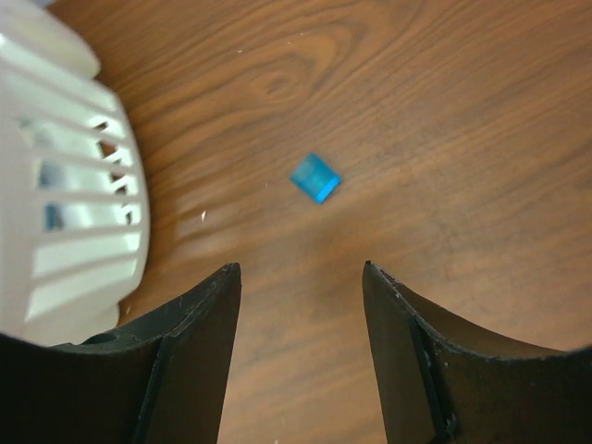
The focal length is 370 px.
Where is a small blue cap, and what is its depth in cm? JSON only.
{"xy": [314, 177], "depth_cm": 26.6}
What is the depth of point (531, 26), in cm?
24.9
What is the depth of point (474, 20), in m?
0.255
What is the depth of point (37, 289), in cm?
18.3
